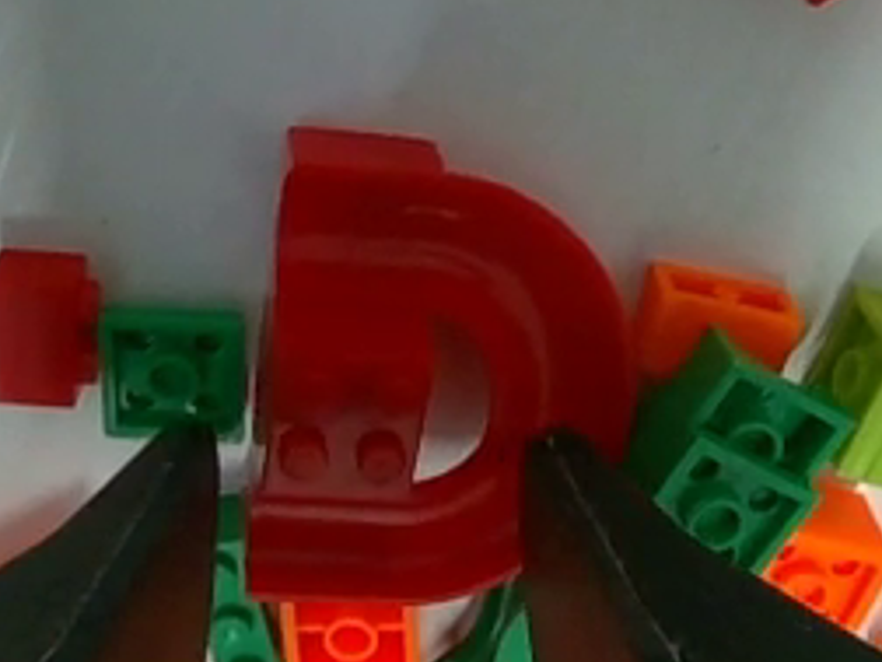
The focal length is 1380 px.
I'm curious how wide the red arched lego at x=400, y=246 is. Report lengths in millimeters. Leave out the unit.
40
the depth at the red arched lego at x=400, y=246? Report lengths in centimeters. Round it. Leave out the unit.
14
